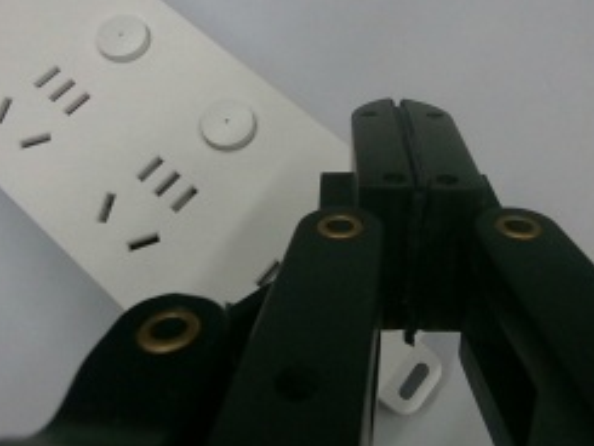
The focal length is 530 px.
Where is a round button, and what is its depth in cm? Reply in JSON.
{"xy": [229, 117], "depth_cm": 14.2}
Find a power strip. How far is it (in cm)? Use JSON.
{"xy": [161, 161], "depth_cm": 13.8}
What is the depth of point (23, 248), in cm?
15.8
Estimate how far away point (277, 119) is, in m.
0.144
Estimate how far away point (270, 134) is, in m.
0.142
